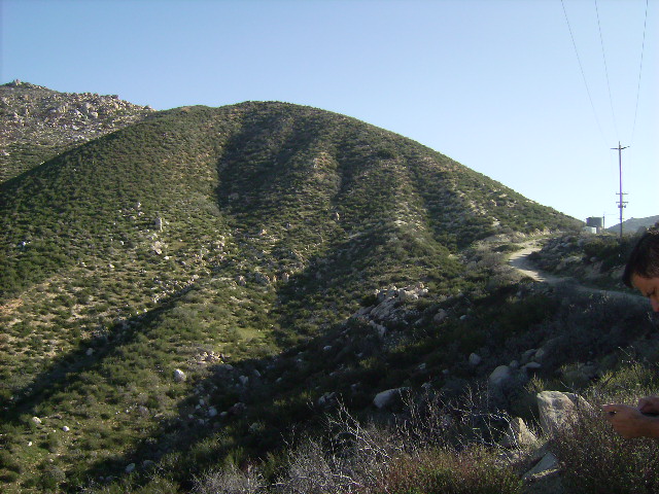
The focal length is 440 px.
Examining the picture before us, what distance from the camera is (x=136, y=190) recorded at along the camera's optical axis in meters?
28.0

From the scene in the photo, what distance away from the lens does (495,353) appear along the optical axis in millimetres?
9344

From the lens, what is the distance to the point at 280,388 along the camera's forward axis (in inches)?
490

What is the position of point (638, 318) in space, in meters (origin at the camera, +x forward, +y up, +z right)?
(8.22, -1.33, 5.75)

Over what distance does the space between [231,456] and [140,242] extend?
1702 cm

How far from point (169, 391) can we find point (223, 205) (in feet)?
64.8

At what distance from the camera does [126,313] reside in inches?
671

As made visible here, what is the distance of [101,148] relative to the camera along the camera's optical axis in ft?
111

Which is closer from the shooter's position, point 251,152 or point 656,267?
point 656,267

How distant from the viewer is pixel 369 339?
13398mm

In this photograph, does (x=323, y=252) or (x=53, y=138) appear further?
(x=53, y=138)

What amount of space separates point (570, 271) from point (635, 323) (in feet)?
28.0

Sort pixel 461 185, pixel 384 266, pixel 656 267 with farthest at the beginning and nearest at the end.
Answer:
pixel 461 185 → pixel 384 266 → pixel 656 267

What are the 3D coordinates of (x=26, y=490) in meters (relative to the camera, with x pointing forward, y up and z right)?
(8.81, -4.85, -6.04)

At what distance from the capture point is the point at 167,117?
44.1m

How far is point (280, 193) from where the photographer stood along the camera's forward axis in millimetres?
32000

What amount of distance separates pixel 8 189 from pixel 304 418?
2671 centimetres

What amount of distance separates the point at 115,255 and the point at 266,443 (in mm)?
15229

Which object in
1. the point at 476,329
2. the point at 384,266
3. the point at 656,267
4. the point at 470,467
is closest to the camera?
the point at 656,267

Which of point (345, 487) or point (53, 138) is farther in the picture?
point (53, 138)

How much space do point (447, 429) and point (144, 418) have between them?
8.88m

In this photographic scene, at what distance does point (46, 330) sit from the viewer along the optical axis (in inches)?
587

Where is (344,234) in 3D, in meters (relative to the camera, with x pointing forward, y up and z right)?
(27.31, 0.80, 0.92)
